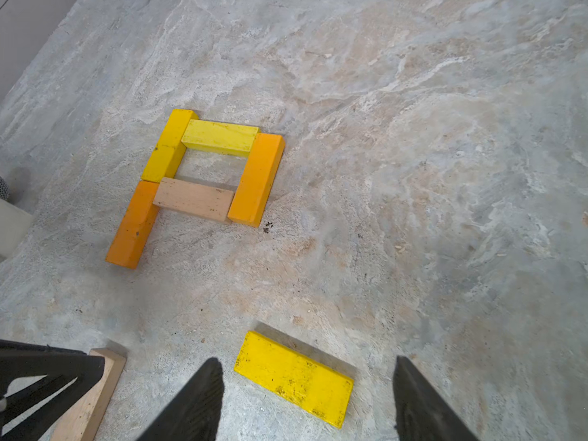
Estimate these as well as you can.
The orange block at pixel 124,252: how far in front of the fingers, along the direction the hand points, in centimeters? A rough figure will do. Leave out the unit. -> 17
what is distance of the yellow block at pixel 305,382 to the camera
In centimeters, please. A rough figure will do. Leave out the unit. -> 21
How far to the left or right of where the gripper is pointing is the orange block at pixel 124,252, in centimeters? A rough figure will do. Leave out the unit. Count right as positive. -> -19
Which direction along the image's vertical axis must the gripper shift to point at the yellow block at pixel 305,382? -> down
